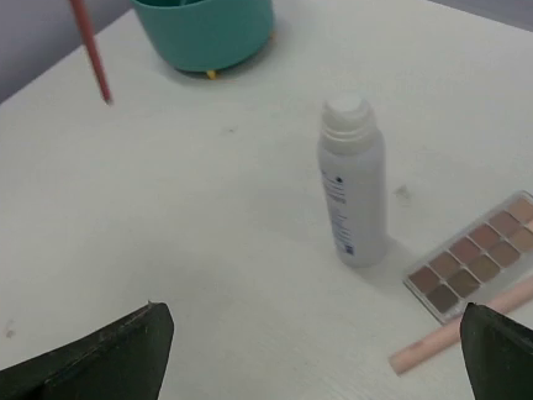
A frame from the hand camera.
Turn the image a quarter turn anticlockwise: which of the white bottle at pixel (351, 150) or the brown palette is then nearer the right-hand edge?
the brown palette
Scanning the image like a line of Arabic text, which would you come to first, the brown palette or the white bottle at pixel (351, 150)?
the brown palette
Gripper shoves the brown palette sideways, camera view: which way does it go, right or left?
right
